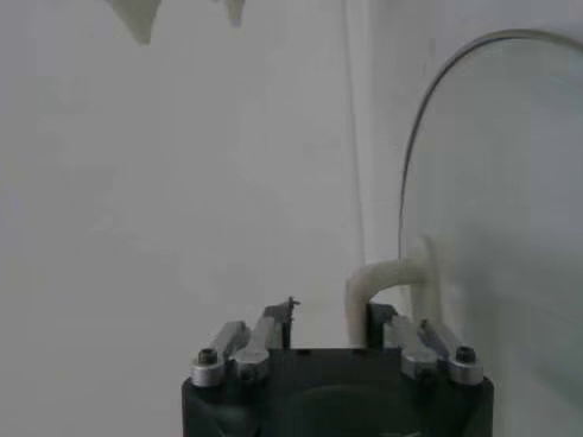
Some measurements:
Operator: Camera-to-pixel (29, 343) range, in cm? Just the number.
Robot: 55.3
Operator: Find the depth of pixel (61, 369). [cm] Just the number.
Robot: 55.7
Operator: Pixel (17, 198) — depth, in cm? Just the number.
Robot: 54.3
